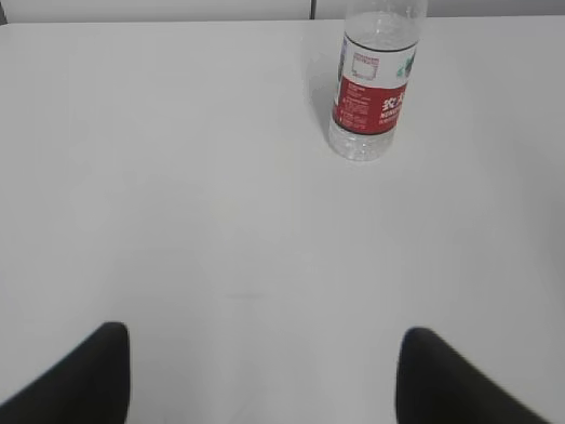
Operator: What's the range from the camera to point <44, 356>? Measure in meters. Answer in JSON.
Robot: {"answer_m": 0.360}
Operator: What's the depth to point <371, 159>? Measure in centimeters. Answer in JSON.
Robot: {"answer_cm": 51.2}
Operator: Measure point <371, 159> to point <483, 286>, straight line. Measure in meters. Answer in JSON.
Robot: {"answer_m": 0.159}
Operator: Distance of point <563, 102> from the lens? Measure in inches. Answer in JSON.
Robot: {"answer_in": 23.1}
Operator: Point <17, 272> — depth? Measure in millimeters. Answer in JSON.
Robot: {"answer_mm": 406}
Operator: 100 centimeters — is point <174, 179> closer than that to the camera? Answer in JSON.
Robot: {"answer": true}
